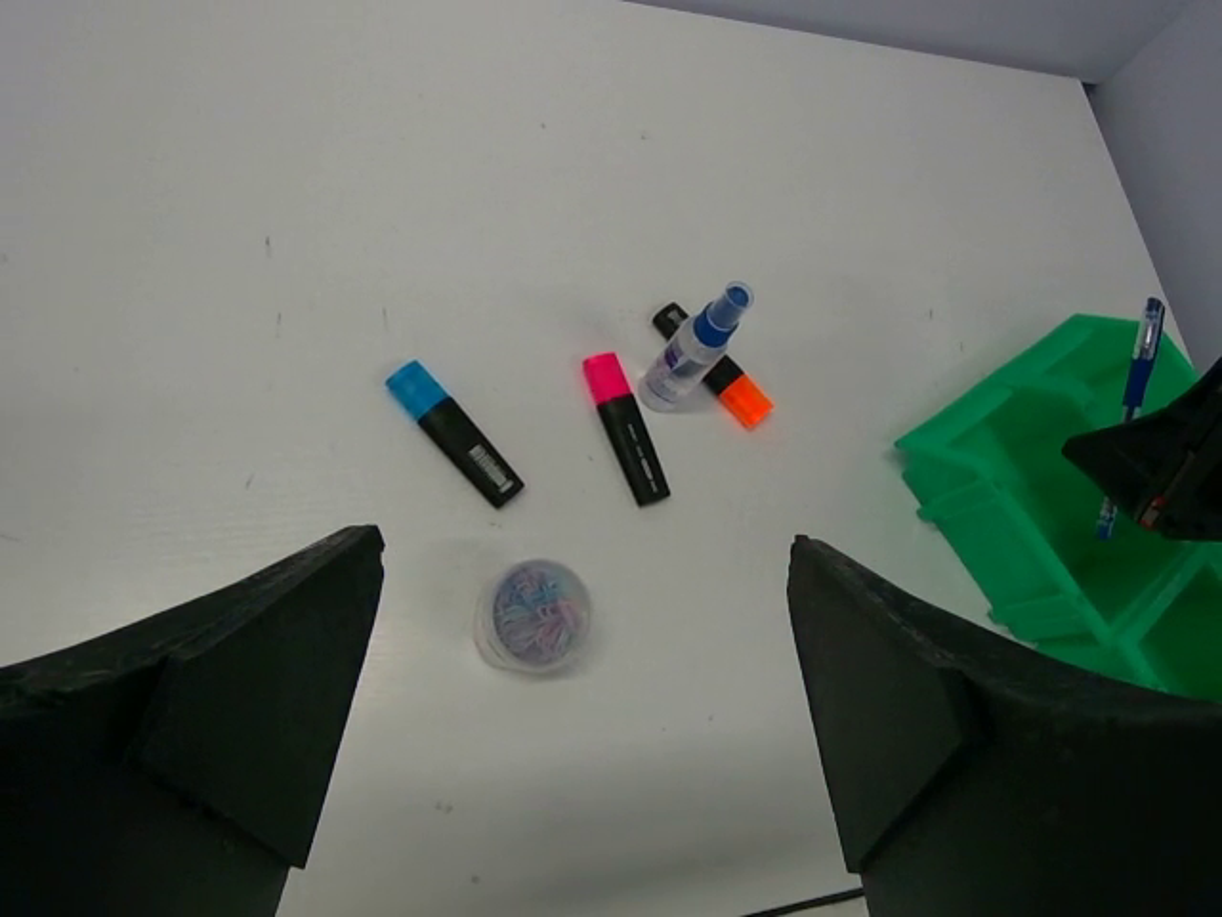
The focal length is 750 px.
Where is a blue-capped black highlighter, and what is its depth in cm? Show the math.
Pixel: (430, 405)
Edge pixels: (399, 371), (513, 497)
Size in the image = √((513 - 399)² + (497 - 371)²) = 170 px
Actual size ≈ 10.4 cm
Depth = focal length × actual size / size in the image = 750 × 10.4 / 170 = 45.9 cm
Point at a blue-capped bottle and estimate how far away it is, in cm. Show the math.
Pixel: (697, 344)
Edge pixels: (679, 331), (717, 362)
Size in the image = √((717 - 679)² + (362 - 331)²) = 49 px
Actual size ≈ 3.0 cm
Depth = focal length × actual size / size in the image = 750 × 3.0 / 49 = 45.9 cm
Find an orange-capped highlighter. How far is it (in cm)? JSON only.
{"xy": [728, 381], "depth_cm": 52.5}
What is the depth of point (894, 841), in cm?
9.3
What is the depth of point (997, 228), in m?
0.682
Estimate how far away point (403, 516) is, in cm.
44.6
